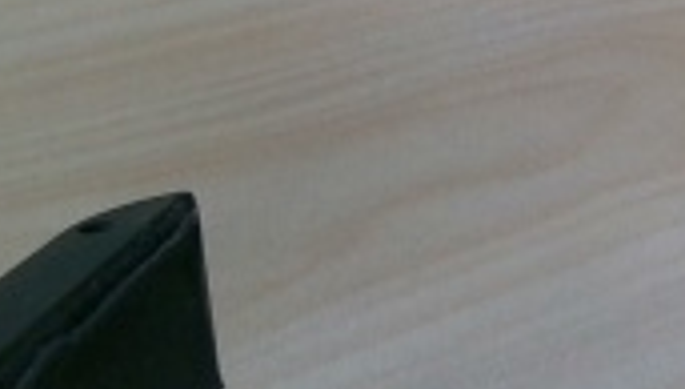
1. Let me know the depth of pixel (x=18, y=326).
71 millimeters
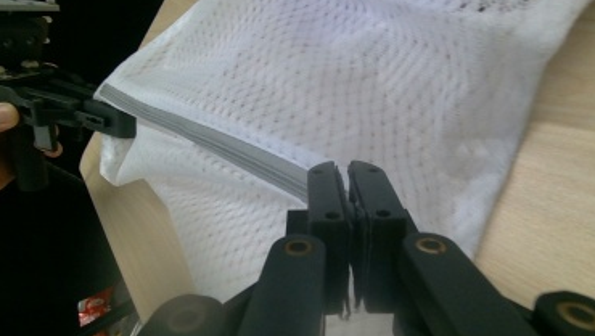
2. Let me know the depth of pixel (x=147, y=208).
320 millimeters
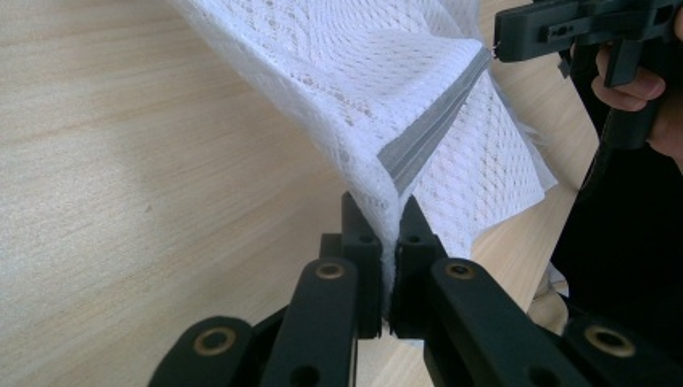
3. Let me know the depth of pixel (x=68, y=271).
95 millimeters
